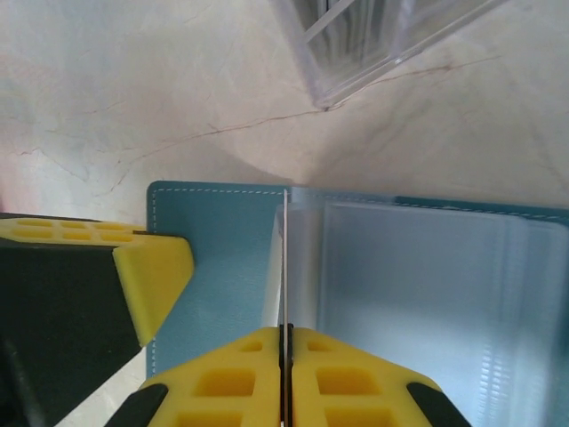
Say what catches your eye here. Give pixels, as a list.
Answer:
- clear card rack (373, 40)
- credit card (285, 258)

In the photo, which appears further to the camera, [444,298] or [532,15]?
[444,298]

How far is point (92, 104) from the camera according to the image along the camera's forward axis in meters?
0.208

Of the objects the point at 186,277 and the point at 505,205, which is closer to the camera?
the point at 505,205

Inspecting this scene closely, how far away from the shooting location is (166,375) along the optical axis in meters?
0.066

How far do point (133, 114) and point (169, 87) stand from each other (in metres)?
0.031

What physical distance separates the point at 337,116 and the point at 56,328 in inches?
4.46

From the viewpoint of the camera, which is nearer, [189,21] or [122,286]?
[122,286]

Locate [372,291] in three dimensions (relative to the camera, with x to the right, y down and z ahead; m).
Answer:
(0.034, 0.028, 0.128)

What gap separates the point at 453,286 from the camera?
11.6cm

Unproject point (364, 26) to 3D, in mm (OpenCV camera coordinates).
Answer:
(22, -49, 91)

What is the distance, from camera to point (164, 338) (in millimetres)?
148

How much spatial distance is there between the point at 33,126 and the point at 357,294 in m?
0.253

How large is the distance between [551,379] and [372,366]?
0.077 m

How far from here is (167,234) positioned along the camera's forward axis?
0.141m

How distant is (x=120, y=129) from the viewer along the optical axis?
19.7cm

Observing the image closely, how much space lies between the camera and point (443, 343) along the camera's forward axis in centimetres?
12.0

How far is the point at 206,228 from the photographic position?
140 mm
